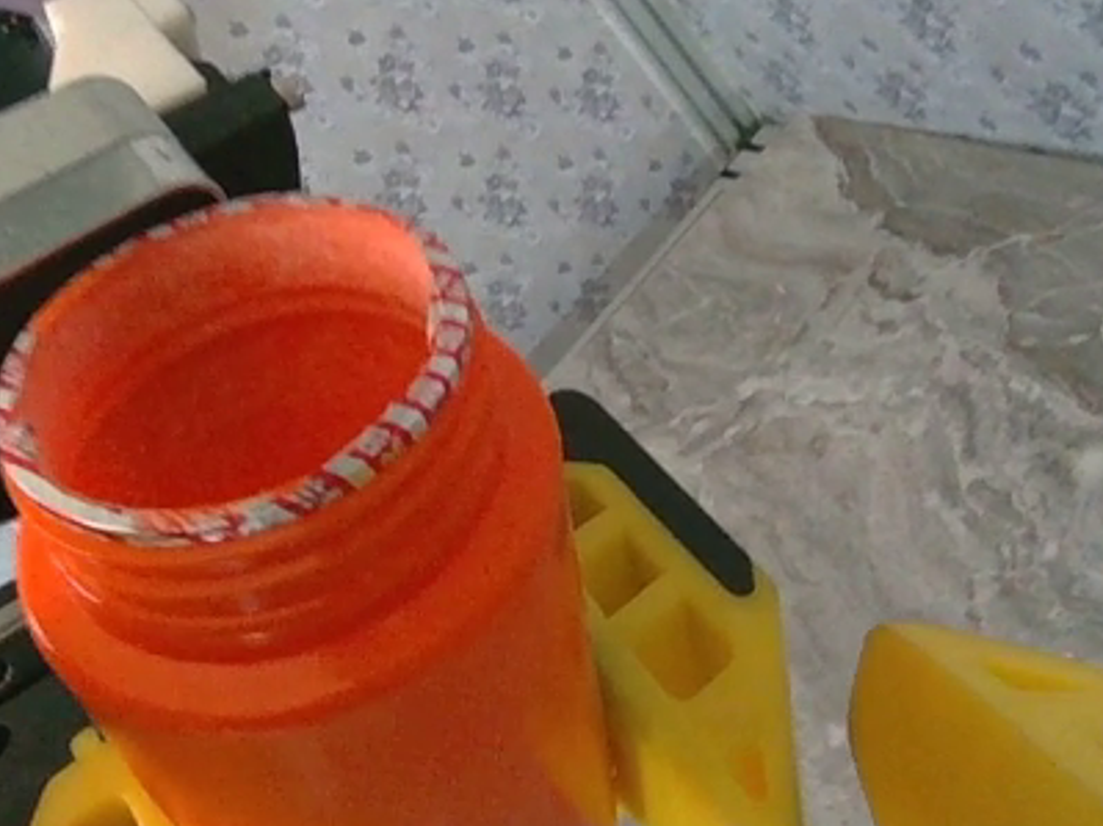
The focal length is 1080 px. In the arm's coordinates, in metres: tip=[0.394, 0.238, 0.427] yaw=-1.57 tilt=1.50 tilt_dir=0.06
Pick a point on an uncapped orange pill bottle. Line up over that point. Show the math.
Uncapped orange pill bottle: at (308, 634)
Spot straight below the gripper: (503, 764)
Error right in the picture ≈ 0.007 m (as if seen from straight overhead; perspective puts the point's pixel left of the landing spot)
Error up in the picture ≈ -0.012 m (as if seen from straight overhead; perspective puts the point's pixel above the landing spot)
Picture right, in the arm's axes = (cos(yaw), sin(yaw)) = (cos(-1.57), sin(-1.57)) = (0.001, -1.000)
Picture up, in the arm's axes = (-sin(yaw), cos(yaw)) = (1.000, 0.001)
Move = error right × picture right + error up × picture up = 0.007 × (0.001, -1.000) + (-0.012) × (1.000, 0.001) = (-0.012, -0.007) m
Target = tip + move = (0.394, 0.238) + (-0.012, -0.007) = (0.382, 0.231) m
Length of the move = √((-0.012)² + (-0.007)²) = 0.014 m
Already lined up (within 0.02 m)? 0.014 < 0.02, so yes
